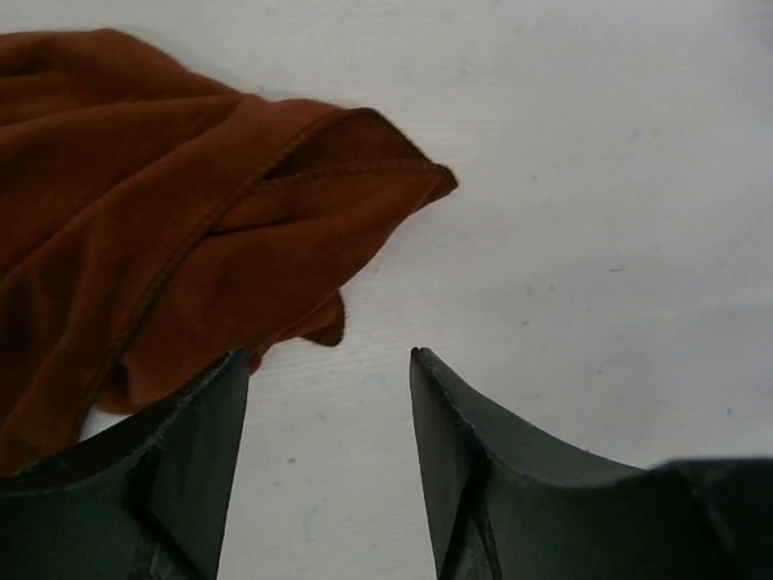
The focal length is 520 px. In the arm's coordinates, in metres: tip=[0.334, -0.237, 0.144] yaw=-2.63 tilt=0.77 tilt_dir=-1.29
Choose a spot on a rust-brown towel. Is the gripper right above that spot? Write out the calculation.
Rust-brown towel: at (140, 219)
Going straight down, the gripper lands at: (296, 307)
Offset right in the picture: about -0.064 m
Offset up in the picture: about 0.038 m
Picture right, in the arm's axes = (cos(yaw), sin(yaw)) = (cos(-2.63), sin(-2.63)) = (-0.872, -0.490)
Picture up, in the arm's axes = (-sin(yaw), cos(yaw)) = (0.490, -0.872)
Move = offset right * picture right + offset up * picture up = -0.064 * (-0.872, -0.490) + 0.038 * (0.490, -0.872) = (0.074, -0.002) m
New position = tip + move = (0.334, -0.237) + (0.074, -0.002) = (0.408, -0.239) m
Distance to move = sqrt(0.074^2 + (-0.002)^2) = 0.074 m
Lined up (within 0.02 m)? 0.074 >= 0.02, so no
